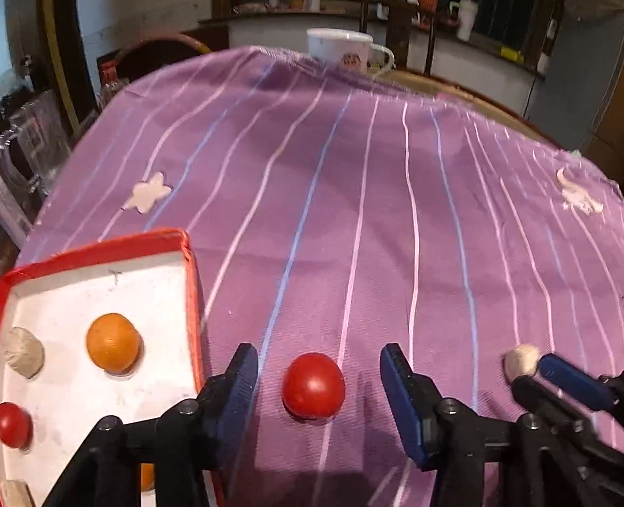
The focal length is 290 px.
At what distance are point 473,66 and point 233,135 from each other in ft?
5.259

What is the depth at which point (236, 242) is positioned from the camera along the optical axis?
204mm

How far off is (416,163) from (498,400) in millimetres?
239

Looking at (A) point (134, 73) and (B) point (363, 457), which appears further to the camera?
(A) point (134, 73)

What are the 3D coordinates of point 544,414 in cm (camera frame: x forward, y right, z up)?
(8.7, 11.1, -7.4)

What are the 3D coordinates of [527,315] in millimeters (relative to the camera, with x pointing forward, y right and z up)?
(173, 166, -45)

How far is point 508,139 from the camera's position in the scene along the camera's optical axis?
37.9 cm

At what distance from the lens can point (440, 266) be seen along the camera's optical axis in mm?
197

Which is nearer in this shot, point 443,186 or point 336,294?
point 336,294

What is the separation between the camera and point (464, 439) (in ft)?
0.183

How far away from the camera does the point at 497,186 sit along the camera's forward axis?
0.271 meters

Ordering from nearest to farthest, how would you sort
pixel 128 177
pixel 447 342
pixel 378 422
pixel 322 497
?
pixel 322 497
pixel 378 422
pixel 447 342
pixel 128 177

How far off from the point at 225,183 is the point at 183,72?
0.218 m

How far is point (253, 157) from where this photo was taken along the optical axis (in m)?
0.254

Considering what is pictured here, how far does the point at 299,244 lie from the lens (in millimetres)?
202

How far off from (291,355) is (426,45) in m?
1.578

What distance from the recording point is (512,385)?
4.51 inches

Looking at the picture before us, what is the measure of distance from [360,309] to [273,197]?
116 millimetres

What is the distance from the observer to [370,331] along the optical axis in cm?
16.4

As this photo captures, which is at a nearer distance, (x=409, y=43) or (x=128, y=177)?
(x=128, y=177)

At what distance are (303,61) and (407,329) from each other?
15.16 inches

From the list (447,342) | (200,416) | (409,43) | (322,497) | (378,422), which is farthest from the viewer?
(409,43)

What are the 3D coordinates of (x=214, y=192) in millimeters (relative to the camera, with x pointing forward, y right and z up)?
(238, -84, 53)
